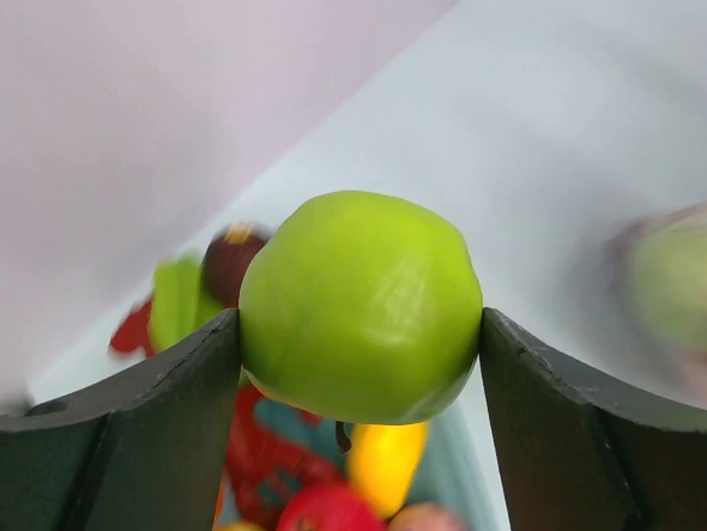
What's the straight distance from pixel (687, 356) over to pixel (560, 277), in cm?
Best guess: 14.4 cm.
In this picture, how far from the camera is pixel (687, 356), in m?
0.308 m.
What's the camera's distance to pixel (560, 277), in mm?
The depth is 439 mm.
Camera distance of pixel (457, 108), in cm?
Close to 52.0 cm.
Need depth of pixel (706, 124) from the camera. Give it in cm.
I'd say 45.6 cm.
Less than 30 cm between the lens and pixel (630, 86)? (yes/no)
no
